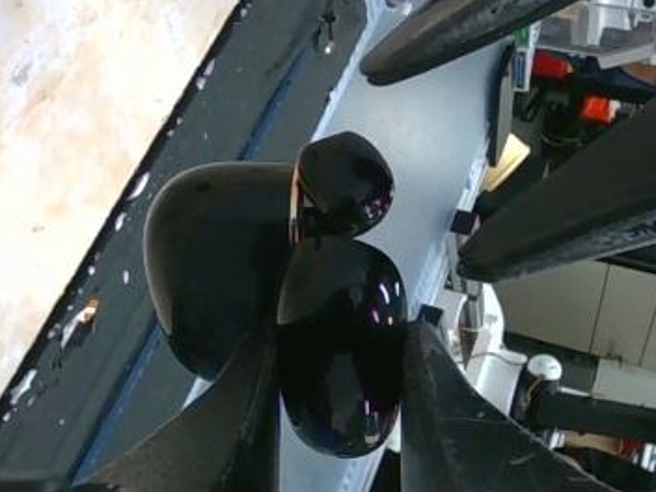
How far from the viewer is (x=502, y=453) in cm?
8.7

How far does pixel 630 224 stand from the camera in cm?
12.7

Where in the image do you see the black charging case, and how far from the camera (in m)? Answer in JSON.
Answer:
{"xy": [338, 358], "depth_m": 0.129}

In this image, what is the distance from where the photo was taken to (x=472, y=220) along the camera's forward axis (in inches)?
35.44

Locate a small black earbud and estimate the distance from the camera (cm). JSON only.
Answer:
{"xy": [345, 181], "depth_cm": 13.5}

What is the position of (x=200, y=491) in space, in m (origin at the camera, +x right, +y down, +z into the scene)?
(-0.012, 0.023, 0.075)

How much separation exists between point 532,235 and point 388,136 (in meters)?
0.503

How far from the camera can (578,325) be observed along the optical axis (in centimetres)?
504.5

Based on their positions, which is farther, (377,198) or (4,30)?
(4,30)

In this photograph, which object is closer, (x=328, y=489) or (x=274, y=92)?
(x=274, y=92)

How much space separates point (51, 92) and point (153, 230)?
6.30 inches

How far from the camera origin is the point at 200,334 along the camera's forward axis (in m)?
0.145

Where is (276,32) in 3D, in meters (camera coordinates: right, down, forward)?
(-0.026, -0.111, 0.419)

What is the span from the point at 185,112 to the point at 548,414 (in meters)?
0.834

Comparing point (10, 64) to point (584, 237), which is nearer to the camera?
point (584, 237)

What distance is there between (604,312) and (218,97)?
484.3 cm

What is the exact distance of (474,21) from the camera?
0.119 metres

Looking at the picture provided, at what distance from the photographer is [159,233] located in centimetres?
14.3

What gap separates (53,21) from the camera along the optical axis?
0.899 feet
